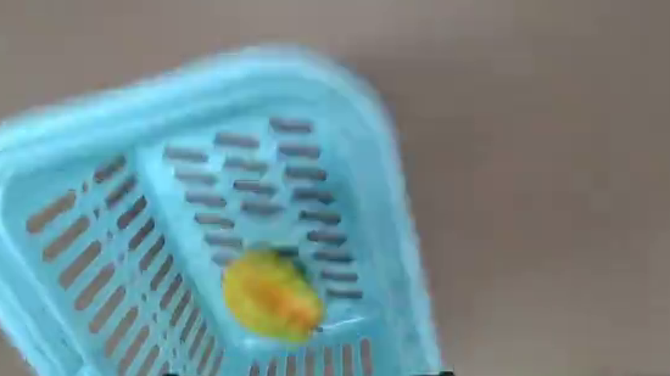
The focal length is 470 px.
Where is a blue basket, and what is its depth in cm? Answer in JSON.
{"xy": [102, 208], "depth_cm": 33.4}
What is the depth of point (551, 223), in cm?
44.3
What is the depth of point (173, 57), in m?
0.37
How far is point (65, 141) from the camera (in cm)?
21.0
